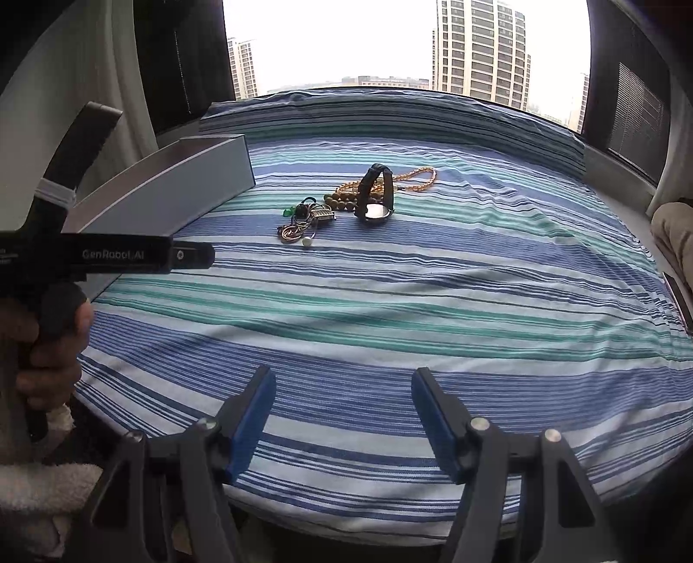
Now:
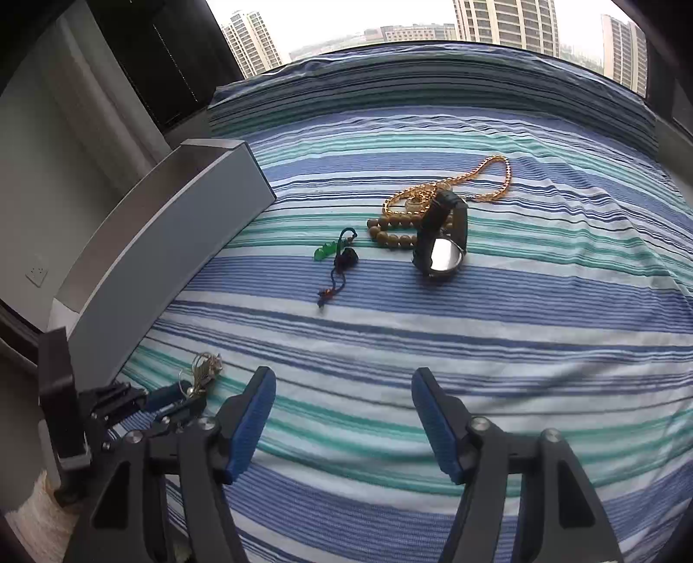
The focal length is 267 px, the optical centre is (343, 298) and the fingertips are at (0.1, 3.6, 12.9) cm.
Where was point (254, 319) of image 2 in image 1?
[232, 247]
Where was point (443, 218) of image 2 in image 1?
[375, 179]
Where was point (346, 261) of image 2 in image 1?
[306, 215]
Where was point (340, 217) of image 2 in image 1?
[304, 195]
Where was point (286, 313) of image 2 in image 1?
[258, 242]
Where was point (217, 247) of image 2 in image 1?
[204, 209]
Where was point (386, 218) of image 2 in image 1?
[337, 194]
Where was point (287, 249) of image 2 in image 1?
[261, 211]
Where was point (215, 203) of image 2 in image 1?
[213, 174]
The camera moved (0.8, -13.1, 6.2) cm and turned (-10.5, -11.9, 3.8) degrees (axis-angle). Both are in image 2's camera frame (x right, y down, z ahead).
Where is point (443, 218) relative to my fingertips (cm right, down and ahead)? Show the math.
In image 1: (375, 179)
Lens distortion: too large to triangulate
Depth ≈ 17.3 cm
Right of the camera ≈ 7.1 cm
Down from the camera ≈ -5.7 cm
From the fingertips = (right, down, depth) − fingertips = (7.1, -5.7, 17.3) − (0.1, 3.6, 12.9) = (7.0, -9.3, 4.4) cm
If I closed now, would that point be between the fingertips? no
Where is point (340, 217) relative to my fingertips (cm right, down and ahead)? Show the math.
In image 1: (304, 195)
Lens distortion: too large to triangulate
Depth ≈ 28.7 cm
Right of the camera ≈ -0.4 cm
Down from the camera ≈ -9.0 cm
From the fingertips = (right, down, depth) − fingertips = (-0.4, -9.0, 28.7) − (0.1, 3.6, 12.9) = (-0.5, -12.6, 15.8) cm
If I closed now, would that point be between the fingertips? no
